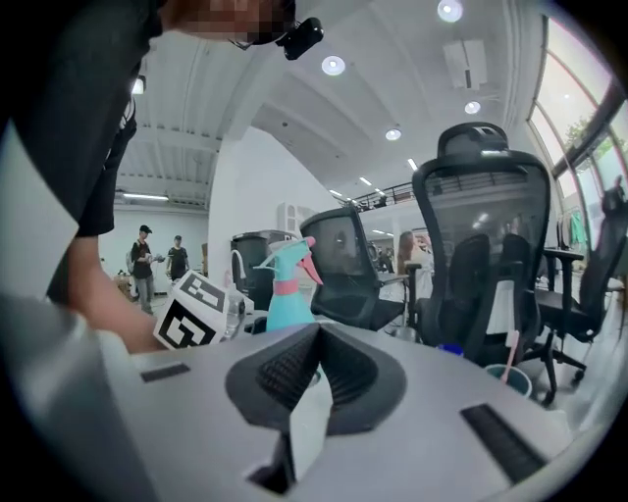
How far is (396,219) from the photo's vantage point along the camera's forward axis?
4.996 m

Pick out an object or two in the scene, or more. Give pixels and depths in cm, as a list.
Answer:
- bottle (288, 292): 17.7 cm

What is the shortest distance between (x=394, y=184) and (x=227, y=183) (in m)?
5.732

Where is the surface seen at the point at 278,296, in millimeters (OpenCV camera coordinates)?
(-53, 58, 177)

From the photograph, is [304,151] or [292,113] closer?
[292,113]

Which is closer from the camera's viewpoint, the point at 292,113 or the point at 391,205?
the point at 292,113

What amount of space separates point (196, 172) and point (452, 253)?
4028 millimetres

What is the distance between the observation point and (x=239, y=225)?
2.254 metres

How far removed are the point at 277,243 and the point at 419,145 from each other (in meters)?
5.741

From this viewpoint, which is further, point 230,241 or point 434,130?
point 434,130

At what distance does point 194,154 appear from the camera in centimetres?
187.9

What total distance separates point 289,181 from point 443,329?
335.5 cm

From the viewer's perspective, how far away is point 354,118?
3500mm

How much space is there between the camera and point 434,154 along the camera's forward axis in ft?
12.251

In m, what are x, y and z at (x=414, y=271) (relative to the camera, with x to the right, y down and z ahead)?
(0.457, 0.101, 0.645)

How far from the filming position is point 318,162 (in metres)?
5.359

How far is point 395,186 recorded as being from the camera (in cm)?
505.4

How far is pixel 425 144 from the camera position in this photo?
3.696 m
